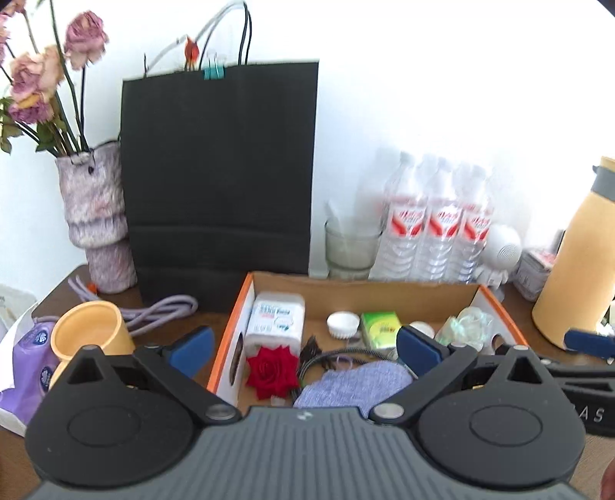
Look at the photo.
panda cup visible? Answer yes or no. no
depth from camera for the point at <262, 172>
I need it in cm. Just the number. 31.2
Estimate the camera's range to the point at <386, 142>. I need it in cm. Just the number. 39.7
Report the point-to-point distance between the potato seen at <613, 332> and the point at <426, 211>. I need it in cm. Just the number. not found
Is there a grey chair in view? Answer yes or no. no
